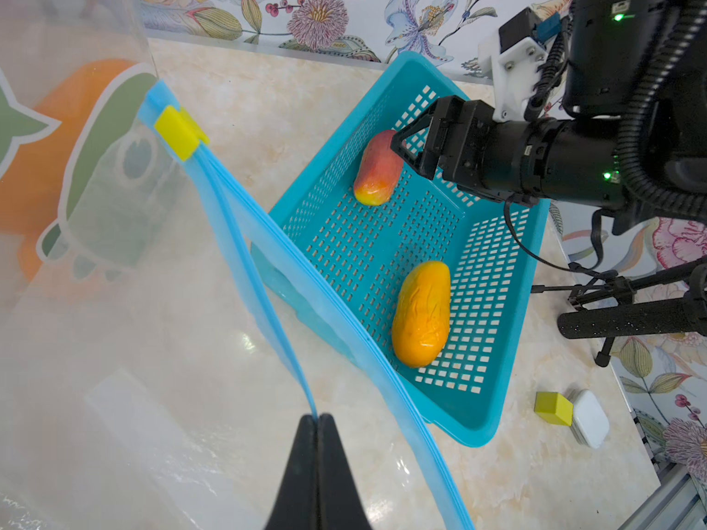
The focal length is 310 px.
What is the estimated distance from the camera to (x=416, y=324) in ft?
1.14

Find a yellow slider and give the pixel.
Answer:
[177,131]

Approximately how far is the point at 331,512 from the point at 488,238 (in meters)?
0.44

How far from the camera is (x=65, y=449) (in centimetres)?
21.9

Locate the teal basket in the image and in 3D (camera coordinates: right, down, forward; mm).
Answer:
[518, 323], at (169, 56, 346)

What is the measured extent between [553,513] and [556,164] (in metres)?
0.43

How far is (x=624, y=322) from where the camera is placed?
47.1cm

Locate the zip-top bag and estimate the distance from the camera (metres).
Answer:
[81, 333], 0.242 metres

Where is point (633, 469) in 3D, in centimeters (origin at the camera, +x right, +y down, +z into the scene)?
(42.1, 29.1, 53.1)

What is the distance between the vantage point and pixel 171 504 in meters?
0.24

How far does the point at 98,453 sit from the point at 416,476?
1.016ft

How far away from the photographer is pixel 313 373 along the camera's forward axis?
0.33 m

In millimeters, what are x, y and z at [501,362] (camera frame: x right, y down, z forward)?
(140, 87, 319)

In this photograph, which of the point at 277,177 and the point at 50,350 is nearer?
the point at 50,350

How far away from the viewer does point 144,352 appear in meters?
0.26

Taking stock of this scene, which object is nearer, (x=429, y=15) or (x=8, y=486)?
(x=8, y=486)

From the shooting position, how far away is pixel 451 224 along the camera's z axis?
0.49 meters

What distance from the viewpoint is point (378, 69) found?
1.758 feet

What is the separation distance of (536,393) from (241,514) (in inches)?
16.49

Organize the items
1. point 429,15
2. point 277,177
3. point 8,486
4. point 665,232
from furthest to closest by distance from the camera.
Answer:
point 665,232 → point 429,15 → point 277,177 → point 8,486
